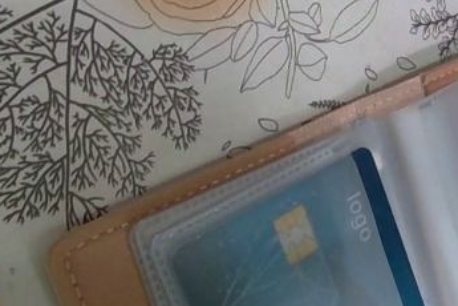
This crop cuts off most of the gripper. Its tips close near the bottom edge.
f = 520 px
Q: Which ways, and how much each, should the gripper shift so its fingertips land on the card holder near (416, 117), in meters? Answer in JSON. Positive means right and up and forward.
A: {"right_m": 0.044, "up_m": 0.010, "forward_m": 0.052}
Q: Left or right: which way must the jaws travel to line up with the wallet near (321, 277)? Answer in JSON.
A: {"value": "right"}
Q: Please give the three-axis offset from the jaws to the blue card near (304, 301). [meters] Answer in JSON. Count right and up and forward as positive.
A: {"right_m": 0.012, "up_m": -0.016, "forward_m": 0.014}
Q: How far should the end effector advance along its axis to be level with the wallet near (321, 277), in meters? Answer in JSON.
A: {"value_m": 0.018}
